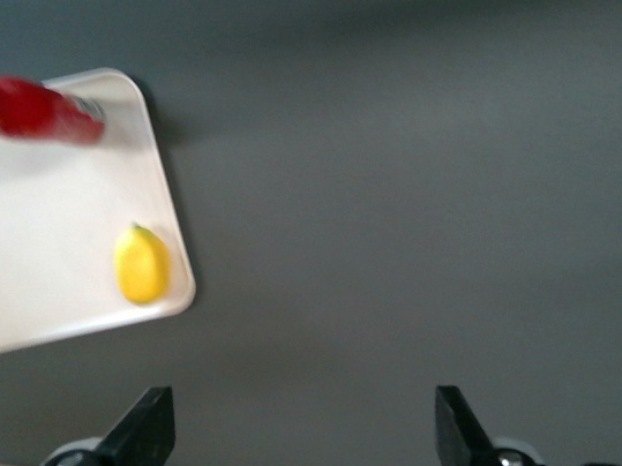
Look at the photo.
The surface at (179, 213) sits 49.4 centimeters from the camera.
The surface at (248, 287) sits 50.6 centimeters from the camera.
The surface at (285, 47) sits 47.0 centimeters from the camera.
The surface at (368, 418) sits 52.7 centimeters from the camera.
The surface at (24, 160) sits 48.6 centimeters from the camera.
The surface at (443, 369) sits 51.8 centimeters from the camera.
